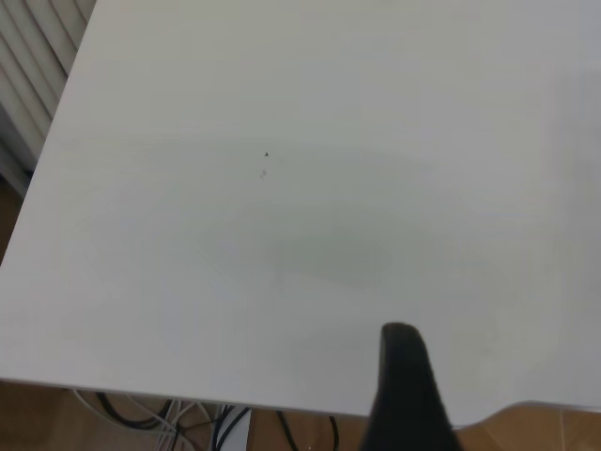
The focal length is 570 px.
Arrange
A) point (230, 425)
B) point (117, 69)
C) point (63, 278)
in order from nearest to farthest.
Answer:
point (63, 278) < point (117, 69) < point (230, 425)

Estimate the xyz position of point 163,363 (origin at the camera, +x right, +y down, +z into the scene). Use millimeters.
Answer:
(-115, 105, 465)

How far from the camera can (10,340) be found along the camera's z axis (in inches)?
18.73

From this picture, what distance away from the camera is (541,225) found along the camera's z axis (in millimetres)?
518

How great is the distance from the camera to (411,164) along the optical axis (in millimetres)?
549

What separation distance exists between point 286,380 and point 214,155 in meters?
0.229

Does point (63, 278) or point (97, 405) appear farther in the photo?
point (97, 405)

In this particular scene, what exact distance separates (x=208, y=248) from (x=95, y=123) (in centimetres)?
18.6

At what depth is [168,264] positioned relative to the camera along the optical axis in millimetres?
505

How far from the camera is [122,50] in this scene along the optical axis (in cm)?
62.0

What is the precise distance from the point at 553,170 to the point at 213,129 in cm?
32.8

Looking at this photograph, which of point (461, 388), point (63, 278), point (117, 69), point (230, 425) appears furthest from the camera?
point (230, 425)

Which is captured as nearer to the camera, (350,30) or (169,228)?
(169,228)

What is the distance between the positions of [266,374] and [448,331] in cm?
15.3

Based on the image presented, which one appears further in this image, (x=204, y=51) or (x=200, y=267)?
(x=204, y=51)

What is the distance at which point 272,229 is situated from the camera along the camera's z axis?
51.9 cm

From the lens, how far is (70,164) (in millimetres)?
555

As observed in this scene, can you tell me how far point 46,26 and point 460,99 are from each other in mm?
614

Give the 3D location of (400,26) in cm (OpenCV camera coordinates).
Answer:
(10.2, -22.4, 63.0)

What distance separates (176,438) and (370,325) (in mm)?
945

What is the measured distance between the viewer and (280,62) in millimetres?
610

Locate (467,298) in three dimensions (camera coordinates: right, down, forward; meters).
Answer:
(0.135, 0.056, 0.487)

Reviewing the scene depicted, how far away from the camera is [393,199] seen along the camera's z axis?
0.532 metres
